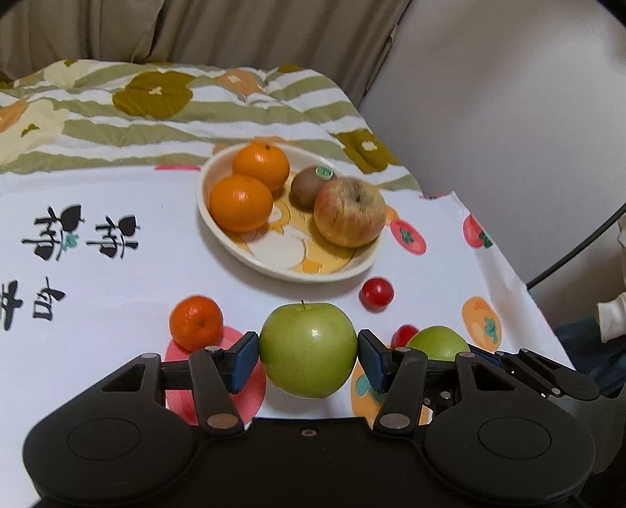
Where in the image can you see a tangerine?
[196,322]

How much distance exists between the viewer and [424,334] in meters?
0.193

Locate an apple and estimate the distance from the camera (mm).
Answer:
[349,213], 257 mm

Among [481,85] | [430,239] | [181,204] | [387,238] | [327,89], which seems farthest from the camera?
[327,89]

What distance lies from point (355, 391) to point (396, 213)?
0.879ft

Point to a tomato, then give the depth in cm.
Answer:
(376, 294), 26.8 cm

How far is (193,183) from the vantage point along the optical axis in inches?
11.58

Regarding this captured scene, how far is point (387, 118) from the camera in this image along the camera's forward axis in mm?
1156

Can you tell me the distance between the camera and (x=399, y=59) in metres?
1.012

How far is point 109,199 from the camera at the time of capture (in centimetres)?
23.9

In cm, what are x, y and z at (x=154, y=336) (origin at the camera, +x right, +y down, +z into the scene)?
(-11.4, 4.8, 19.1)

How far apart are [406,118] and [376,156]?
16.64 inches

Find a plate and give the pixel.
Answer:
(250, 254)

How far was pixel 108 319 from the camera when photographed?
0.595ft

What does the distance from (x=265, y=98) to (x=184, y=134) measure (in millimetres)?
373

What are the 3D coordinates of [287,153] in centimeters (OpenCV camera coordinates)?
(-2.6, -14.6, 34.0)

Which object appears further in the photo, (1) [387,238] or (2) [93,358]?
(1) [387,238]

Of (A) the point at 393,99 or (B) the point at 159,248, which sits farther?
(A) the point at 393,99

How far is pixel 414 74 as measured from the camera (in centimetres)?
95.9

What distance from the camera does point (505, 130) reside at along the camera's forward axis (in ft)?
2.253

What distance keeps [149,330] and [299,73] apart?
3.557 ft
